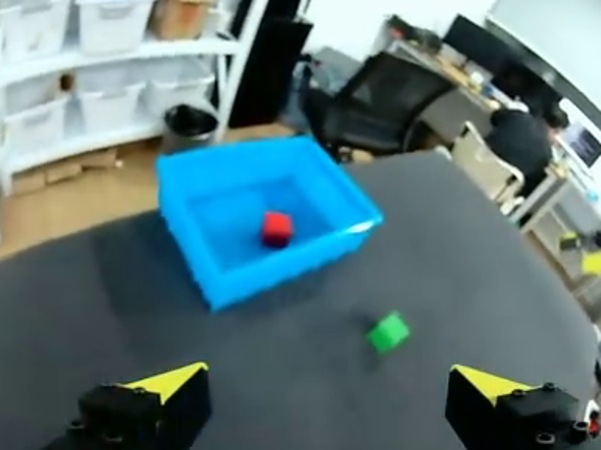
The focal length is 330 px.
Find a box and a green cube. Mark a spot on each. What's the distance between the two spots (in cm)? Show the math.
Box: pixel (224, 273), depth ≈ 26.9 cm
Green cube: pixel (388, 329), depth ≈ 35.7 cm
Difference across the image ≈ 17.0 cm
Depth difference = 35.7 - 26.9 = 8.8 cm
Total distance = √(difference across the image² + depth difference²) = √(17.0² + 8.8²) = 19.1 cm
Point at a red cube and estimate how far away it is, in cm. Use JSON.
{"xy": [276, 226], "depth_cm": 38.0}
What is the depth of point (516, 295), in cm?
56.8
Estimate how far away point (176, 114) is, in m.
1.26
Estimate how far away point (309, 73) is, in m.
1.39
